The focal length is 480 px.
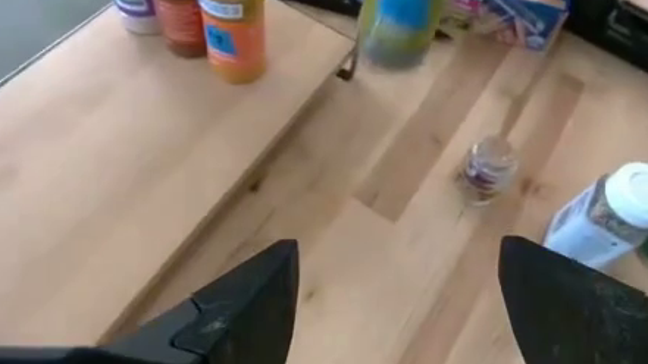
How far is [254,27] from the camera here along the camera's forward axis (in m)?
0.354

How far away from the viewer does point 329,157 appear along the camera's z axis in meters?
0.424

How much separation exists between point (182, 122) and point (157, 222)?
84 mm

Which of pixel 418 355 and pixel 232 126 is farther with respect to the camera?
pixel 232 126

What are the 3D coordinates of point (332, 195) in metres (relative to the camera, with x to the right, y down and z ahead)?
(0.008, 0.012, 0.406)

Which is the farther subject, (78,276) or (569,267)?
(78,276)

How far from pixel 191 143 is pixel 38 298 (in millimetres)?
143

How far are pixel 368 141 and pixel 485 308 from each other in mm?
175

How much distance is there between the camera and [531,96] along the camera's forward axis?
477 mm

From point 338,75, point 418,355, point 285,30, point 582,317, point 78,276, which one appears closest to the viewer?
point 582,317

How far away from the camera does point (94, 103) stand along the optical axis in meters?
0.380

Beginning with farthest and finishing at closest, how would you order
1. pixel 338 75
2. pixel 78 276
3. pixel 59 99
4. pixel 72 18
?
pixel 72 18
pixel 338 75
pixel 59 99
pixel 78 276

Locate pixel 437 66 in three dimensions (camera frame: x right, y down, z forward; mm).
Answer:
(117, -119, 486)

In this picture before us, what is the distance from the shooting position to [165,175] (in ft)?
1.165

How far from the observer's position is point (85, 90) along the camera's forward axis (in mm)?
385

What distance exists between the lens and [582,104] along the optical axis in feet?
1.568

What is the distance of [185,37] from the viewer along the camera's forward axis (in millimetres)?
386

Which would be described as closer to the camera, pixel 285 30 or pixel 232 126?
pixel 232 126

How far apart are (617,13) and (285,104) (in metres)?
0.401

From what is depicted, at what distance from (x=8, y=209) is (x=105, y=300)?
0.097 m

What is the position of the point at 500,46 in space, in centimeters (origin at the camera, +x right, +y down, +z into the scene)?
(19.3, -14.8, 50.6)

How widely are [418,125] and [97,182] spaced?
275 mm

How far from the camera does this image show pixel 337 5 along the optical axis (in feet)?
1.652
